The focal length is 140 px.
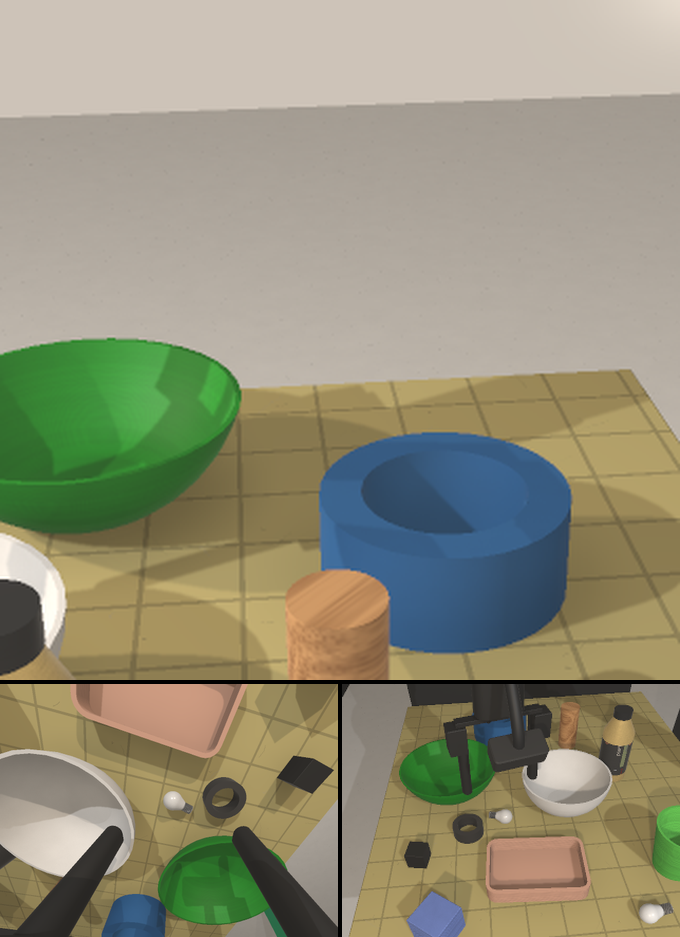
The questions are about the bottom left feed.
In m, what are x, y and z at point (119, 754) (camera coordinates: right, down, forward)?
(-0.057, -0.065, 0.168)

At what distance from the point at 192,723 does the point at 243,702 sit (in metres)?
0.05

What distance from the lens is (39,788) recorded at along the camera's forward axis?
6.78 inches

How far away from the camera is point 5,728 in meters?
0.16

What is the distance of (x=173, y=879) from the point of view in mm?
224

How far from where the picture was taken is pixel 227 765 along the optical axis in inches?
6.61

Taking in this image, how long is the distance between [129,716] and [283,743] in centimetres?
16.8

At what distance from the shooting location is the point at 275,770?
0.17 meters

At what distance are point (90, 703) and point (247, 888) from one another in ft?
1.05

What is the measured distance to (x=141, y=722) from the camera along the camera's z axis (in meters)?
0.15

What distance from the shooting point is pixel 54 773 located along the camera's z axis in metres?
0.17

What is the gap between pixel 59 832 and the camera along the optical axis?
0.648ft

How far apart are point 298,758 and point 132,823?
190 millimetres

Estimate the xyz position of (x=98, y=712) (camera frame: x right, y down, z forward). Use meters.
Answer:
(-0.070, -0.099, 0.148)

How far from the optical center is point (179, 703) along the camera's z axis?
141 mm

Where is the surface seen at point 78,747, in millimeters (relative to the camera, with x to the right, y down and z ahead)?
(-101, -71, 167)

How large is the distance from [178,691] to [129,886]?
0.990 feet
